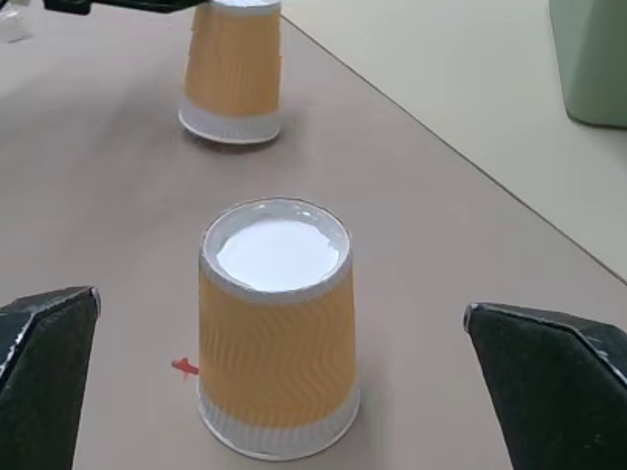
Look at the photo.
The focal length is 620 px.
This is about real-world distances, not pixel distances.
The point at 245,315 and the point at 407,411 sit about 9.7cm from each other.
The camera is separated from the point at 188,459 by 23.3cm.
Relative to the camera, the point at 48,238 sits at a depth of 32.9cm.
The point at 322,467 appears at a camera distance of 23.6cm.
